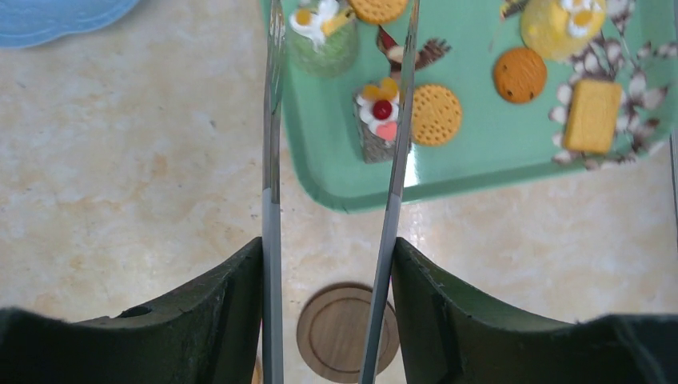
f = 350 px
**OK, so which way does the small cherry-topped cake at pixel x=377, y=96 need to be slid to line up with the gripper, left or right in this view?**
left

**Does the orange biscuit at pixel x=519, y=67 have to shift right or left so it's in the horizontal middle of the photo?**
left

**If the robot moves its gripper to the right, does the gripper move away from the green tray at pixel x=504, y=151?**
nope

